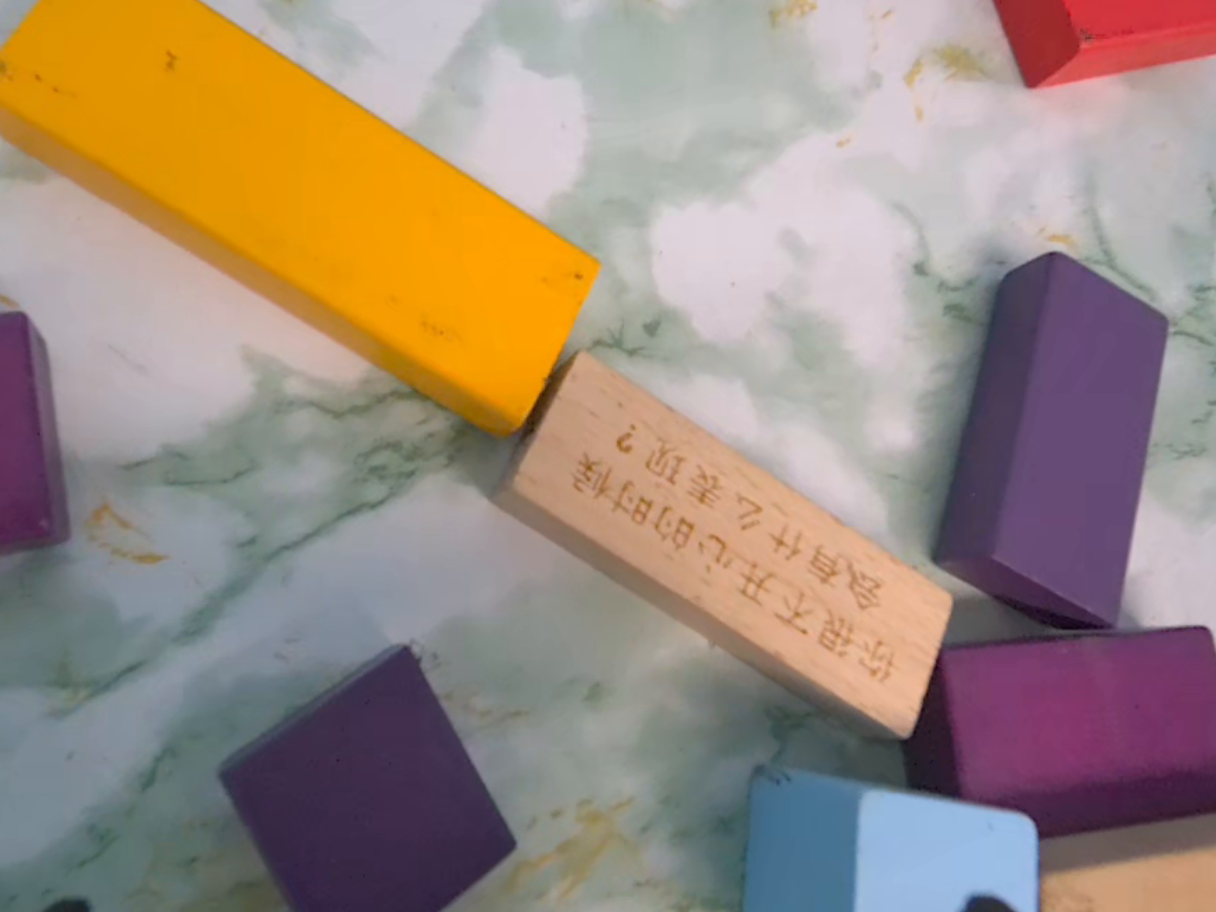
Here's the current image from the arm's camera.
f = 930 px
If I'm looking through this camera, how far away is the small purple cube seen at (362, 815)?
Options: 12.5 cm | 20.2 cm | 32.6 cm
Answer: 12.5 cm
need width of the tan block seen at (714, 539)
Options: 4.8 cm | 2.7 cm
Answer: 2.7 cm
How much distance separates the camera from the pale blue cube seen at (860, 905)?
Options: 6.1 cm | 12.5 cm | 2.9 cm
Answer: 12.5 cm
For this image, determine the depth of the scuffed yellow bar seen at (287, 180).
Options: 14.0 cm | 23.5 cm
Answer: 14.0 cm
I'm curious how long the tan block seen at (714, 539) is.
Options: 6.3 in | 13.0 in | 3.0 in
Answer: 3.0 in
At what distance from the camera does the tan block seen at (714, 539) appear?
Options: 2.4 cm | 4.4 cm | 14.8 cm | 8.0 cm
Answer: 14.8 cm
